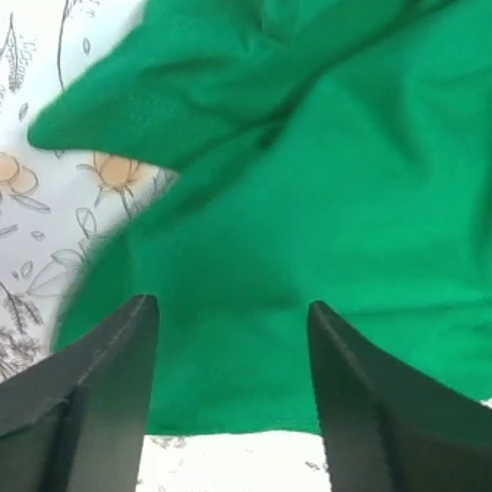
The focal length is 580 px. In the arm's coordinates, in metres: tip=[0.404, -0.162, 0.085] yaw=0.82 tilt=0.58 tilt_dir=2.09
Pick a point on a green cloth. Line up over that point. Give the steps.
Green cloth: pixel (425, 100)
Spot straight below the gripper: (204, 255)
Error right in the picture ≈ 0.066 m
Error up in the picture ≈ 0.049 m
Picture right, in the arm's axes = (cos(yaw), sin(yaw)) = (cos(0.82), sin(0.82)) = (0.682, 0.731)
Picture up, in the arm's axes = (-sin(yaw), cos(yaw)) = (-0.731, 0.682)
Move = error right × picture right + error up × picture up = 0.066 × (0.682, 0.731) + 0.049 × (-0.731, 0.682) = (0.009, 0.082) m
New position = tip + move = (0.404, -0.162) + (0.009, 0.082) = (0.413, -0.080) m
Length of the move = √(0.009² + 0.082²) = 0.082 m
Lined up before moving (within 0.02 m)? 0.082 ≥ 0.02, so no
